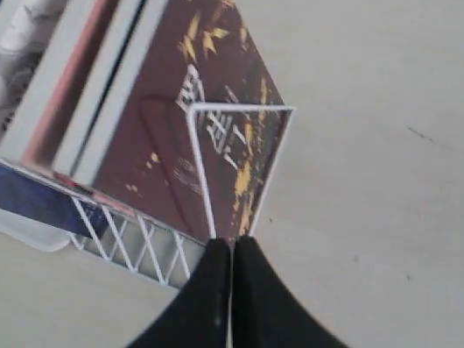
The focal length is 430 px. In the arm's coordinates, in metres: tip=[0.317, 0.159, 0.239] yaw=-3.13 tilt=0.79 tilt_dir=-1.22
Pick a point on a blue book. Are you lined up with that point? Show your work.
Blue book: pixel (7, 188)
Where the gripper would land if lowered vertically: (328, 305)
Error right in the picture ≈ -0.180 m
Error up in the picture ≈ 0.065 m
Picture right, in the arm's axes = (cos(yaw), sin(yaw)) = (cos(-3.13), sin(-3.13)) = (-1.000, -0.012)
Picture up, in the arm's axes = (-sin(yaw), cos(yaw)) = (0.012, -1.000)
Move = error right · picture right + error up · picture up = -0.180 · (-1.000, -0.012) + 0.065 · (0.012, -1.000) = (0.181, -0.063) m
New position = tip + move = (0.317, 0.159) + (0.181, -0.063) = (0.498, 0.096) m
Distance to move = √(0.181² + (-0.063)²) = 0.192 m
Lined up (within 0.02 m)? 0.192 ≥ 0.02, so no
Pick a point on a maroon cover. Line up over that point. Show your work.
Maroon cover: pixel (192, 76)
Where the gripper would land if lowered vertically: (328, 305)
Error right in the picture ≈ -0.049 m
Error up in the picture ≈ 0.115 m
Picture right, in the arm's axes = (cos(yaw), sin(yaw)) = (cos(-3.13), sin(-3.13)) = (-1.000, -0.012)
Picture up, in the arm's axes = (-sin(yaw), cos(yaw)) = (0.012, -1.000)
Move = error right · picture right + error up · picture up = -0.049 · (-1.000, -0.012) + 0.115 · (0.012, -1.000) = (0.050, -0.114) m
New position = tip + move = (0.317, 0.159) + (0.050, -0.114) = (0.367, 0.045) m
Distance to move = √(0.050² + (-0.114)²) = 0.124 m
Lined up already (within 0.02 m)? 0.124 ≥ 0.02, so no
